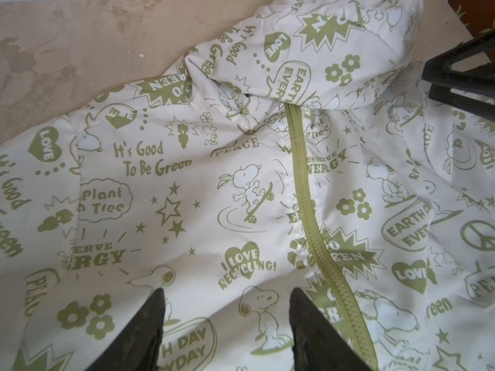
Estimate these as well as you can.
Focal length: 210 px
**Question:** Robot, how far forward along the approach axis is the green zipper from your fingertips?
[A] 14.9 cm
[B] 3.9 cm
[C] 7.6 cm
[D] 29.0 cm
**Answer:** [B]

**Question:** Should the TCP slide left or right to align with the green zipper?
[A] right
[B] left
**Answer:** [A]

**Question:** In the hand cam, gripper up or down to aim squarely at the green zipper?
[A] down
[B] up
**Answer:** [A]

